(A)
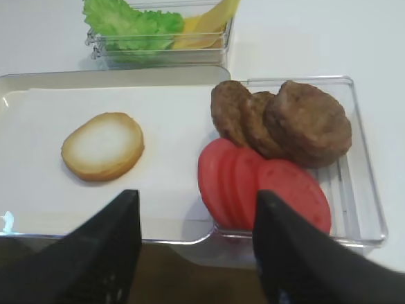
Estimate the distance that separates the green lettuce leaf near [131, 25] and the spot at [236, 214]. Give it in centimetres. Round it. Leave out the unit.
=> 36
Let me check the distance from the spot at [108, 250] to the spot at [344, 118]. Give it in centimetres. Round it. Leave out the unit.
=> 32
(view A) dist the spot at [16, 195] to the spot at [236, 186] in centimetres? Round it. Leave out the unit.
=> 27
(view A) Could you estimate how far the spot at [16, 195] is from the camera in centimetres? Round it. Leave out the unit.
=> 39
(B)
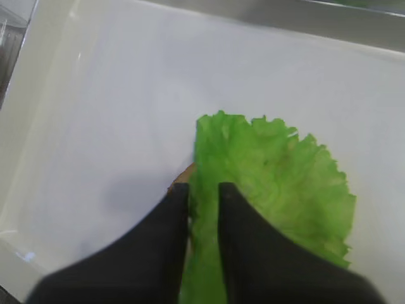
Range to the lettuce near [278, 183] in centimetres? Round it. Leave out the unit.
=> 16
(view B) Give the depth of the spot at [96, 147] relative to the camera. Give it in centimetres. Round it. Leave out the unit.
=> 24
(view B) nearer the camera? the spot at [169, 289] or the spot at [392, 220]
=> spot at [169, 289]
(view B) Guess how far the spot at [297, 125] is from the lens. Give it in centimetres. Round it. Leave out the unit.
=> 19
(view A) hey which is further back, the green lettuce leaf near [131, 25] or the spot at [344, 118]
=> green lettuce leaf near [131, 25]
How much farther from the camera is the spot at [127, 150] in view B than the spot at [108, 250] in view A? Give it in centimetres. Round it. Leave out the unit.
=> 15
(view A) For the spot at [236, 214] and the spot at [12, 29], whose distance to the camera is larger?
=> spot at [12, 29]
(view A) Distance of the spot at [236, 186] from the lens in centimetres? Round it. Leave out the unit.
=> 28
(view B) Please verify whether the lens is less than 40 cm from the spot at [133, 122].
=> yes
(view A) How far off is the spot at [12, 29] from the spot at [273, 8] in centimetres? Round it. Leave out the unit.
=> 49
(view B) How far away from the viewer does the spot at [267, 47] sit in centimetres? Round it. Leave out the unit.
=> 20
